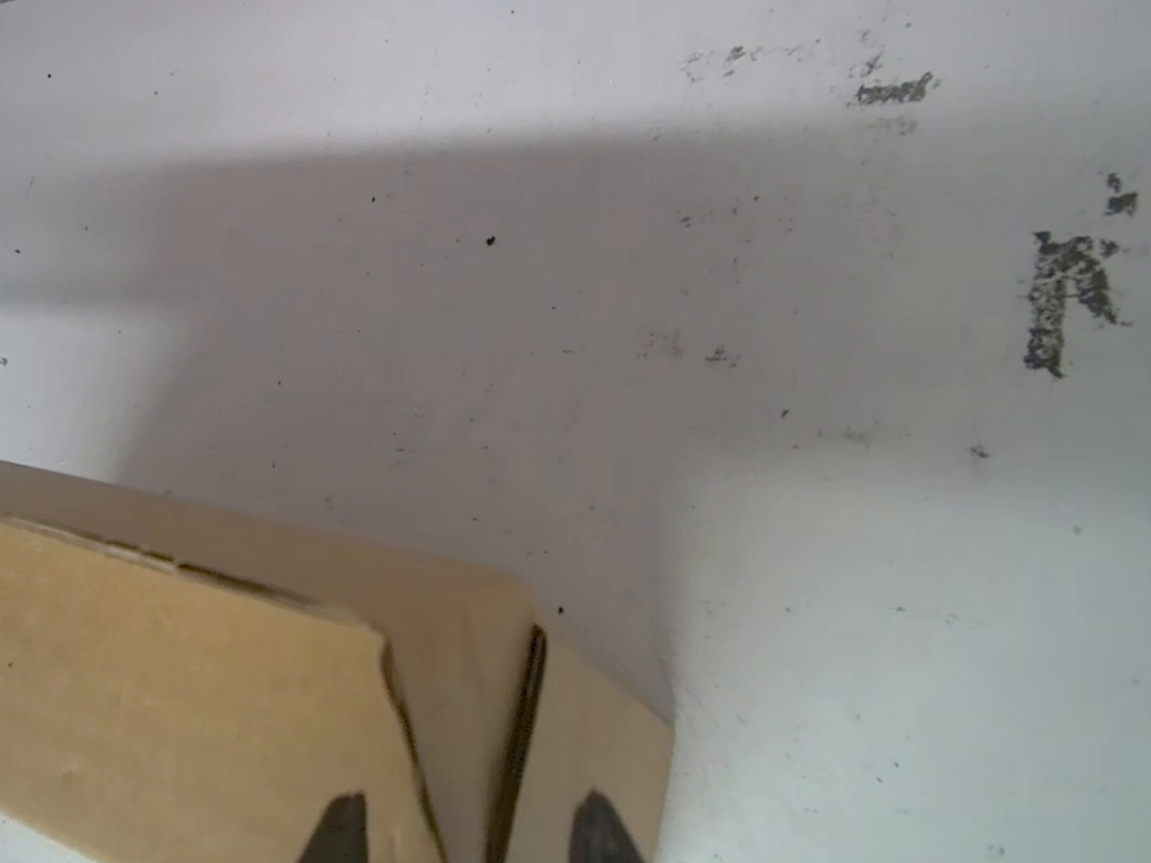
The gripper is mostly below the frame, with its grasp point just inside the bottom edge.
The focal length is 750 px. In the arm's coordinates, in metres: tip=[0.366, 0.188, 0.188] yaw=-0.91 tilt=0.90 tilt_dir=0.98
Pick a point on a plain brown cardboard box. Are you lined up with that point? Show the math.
Plain brown cardboard box: pixel (148, 667)
Spot straight below the gripper: (472, 828)
Offset right in the image ≈ -0.062 m
Offset up in the image ≈ 0.021 m
Image right, in the arm's axes = (cos(yaw), sin(yaw)) = (cos(-0.91), sin(-0.91)) = (0.614, -0.790)
Image up, in the arm's axes = (-sin(yaw), cos(yaw)) = (0.790, 0.614)
Move = offset right × image right + offset up × image up = -0.062 × (0.614, -0.790) + 0.021 × (0.790, 0.614) = (-0.021, 0.062) m
Goal = tip + move = (0.366, 0.188) + (-0.021, 0.062) = (0.345, 0.250) m
Length of the move = √((-0.021)² + 0.062²) = 0.065 m
Lined up (within 0.02 m)? 0.065 ≥ 0.02, so no
